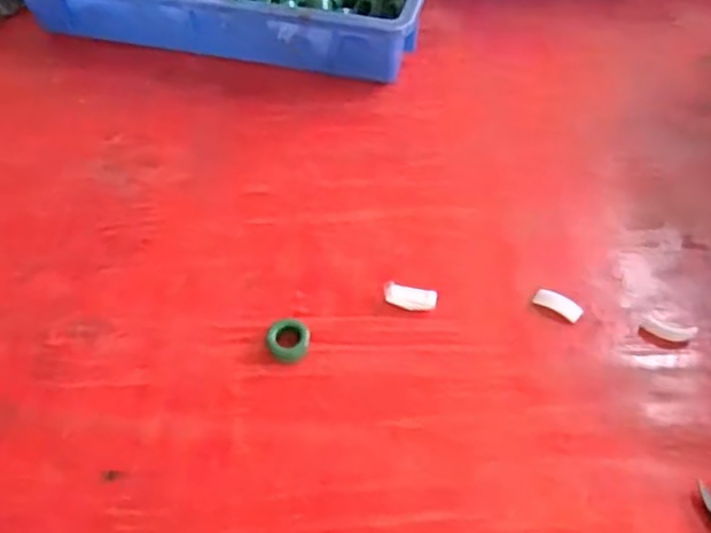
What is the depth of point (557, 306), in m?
0.531
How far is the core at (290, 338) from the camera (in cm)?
52.9
